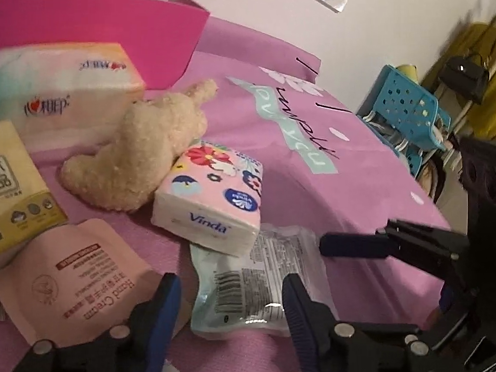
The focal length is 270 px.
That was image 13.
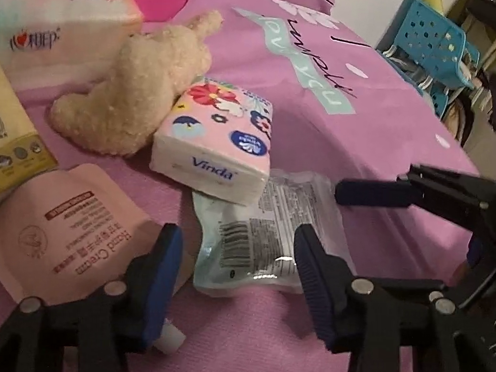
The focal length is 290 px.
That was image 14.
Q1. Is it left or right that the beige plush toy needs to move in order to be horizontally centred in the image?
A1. right

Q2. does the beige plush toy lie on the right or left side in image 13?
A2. left

